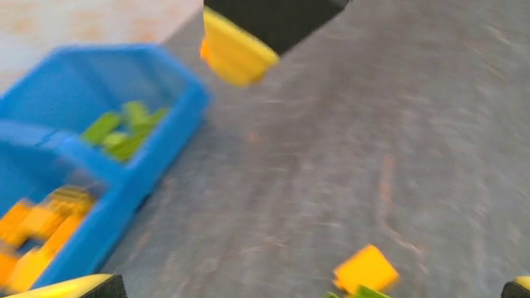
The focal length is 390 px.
If I crop the image to keep only what lies right of the gripper, will the loose orange brick at <365, 268> still be in the crop?
yes
Would the NumPy slice img[:, img.shape[1] // 2:] include the loose orange brick at <365, 268>?
yes
